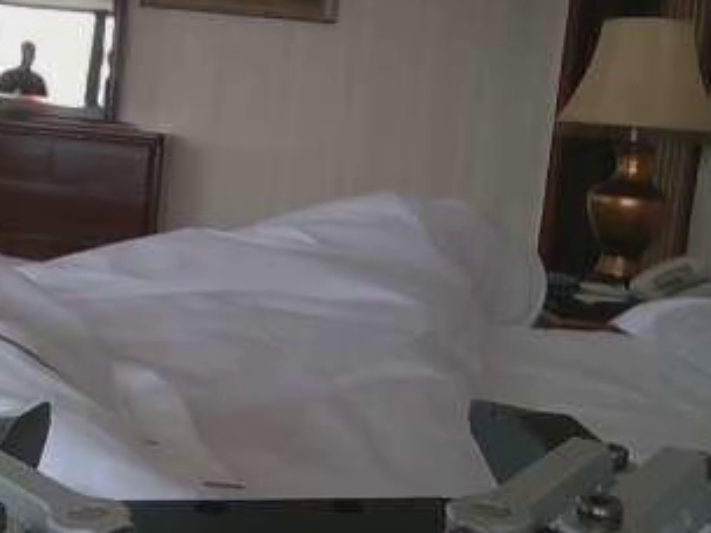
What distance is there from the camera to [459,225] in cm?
146.7

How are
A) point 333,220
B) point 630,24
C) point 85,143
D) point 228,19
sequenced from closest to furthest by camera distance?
point 333,220
point 630,24
point 85,143
point 228,19

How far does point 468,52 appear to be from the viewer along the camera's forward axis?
380.0 centimetres

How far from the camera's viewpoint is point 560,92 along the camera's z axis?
3778 millimetres

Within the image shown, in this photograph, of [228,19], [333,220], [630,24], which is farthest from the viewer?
[228,19]

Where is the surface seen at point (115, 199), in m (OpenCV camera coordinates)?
(-0.858, -0.238, 3.211)

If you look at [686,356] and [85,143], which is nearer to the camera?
[686,356]

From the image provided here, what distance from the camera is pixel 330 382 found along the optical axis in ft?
2.660

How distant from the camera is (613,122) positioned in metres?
2.489

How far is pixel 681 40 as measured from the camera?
2.516 metres

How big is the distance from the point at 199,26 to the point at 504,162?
135.9 centimetres

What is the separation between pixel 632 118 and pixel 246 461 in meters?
2.081

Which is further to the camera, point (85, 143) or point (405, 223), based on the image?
point (85, 143)

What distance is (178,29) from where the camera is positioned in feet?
11.861

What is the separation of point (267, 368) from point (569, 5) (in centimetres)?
331.7

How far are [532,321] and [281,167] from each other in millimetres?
1948

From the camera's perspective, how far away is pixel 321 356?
2.797 feet

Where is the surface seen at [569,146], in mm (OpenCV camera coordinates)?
(823, -478, 3754)

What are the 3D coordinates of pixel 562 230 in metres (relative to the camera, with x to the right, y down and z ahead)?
(0.800, -0.150, 3.798)

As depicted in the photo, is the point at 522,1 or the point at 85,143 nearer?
the point at 85,143

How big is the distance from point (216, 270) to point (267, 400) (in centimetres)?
23.5

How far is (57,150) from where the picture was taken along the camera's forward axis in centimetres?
315.4

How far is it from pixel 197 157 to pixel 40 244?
79.2 centimetres
